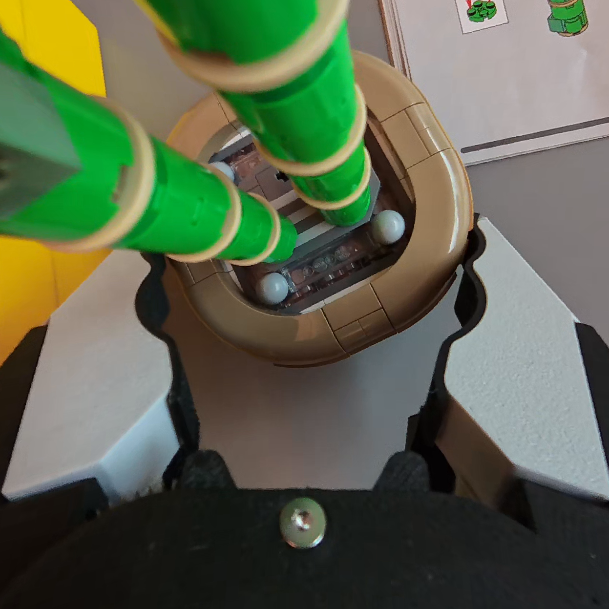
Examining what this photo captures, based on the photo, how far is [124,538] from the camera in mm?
54

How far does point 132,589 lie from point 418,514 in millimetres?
35

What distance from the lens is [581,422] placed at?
0.068 metres

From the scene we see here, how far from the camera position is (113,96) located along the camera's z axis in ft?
0.598

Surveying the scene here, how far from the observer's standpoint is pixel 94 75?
173mm

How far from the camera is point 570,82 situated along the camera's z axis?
0.141 m

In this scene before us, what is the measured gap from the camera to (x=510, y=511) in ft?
0.212

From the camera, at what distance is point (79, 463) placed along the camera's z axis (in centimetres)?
6.6

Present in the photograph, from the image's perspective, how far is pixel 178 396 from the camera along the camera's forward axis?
0.076m

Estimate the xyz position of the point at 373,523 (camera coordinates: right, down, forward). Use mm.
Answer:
(9, 27, 54)

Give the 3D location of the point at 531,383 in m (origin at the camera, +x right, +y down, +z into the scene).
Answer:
(0.042, 0.014, 0.074)

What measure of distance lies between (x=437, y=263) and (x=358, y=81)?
6.0 centimetres

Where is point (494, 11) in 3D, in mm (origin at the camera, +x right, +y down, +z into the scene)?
(79, -122, 143)

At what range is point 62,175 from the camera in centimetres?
3.5
